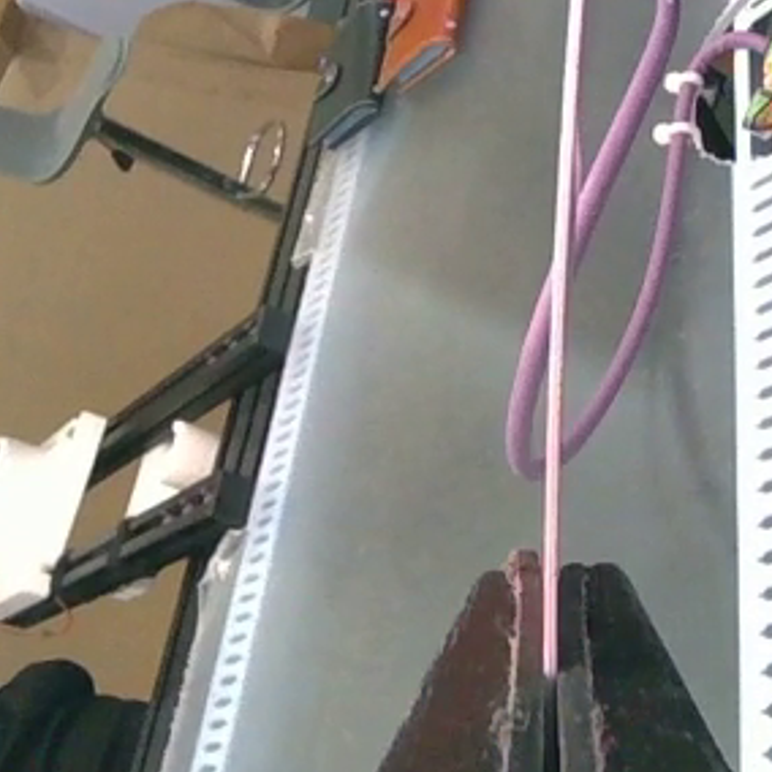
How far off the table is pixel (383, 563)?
0.0 cm
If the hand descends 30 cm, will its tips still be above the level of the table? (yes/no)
no
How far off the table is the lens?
25.9 cm
